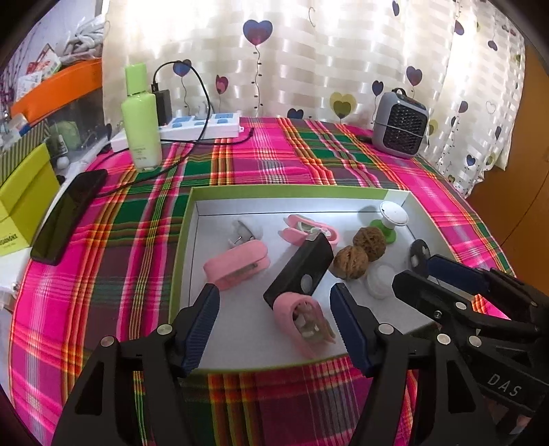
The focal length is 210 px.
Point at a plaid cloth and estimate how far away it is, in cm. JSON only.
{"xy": [109, 285], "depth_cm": 13.8}
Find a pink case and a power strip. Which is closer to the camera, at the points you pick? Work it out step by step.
Pink case: at (246, 259), depth ≈ 14.4 cm
Power strip: at (222, 124), depth ≈ 31.6 cm
Compare the depths: 14.4 < 31.6
Closer: pink case
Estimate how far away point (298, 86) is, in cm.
40.7
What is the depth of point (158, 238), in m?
0.177
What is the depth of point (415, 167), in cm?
35.7
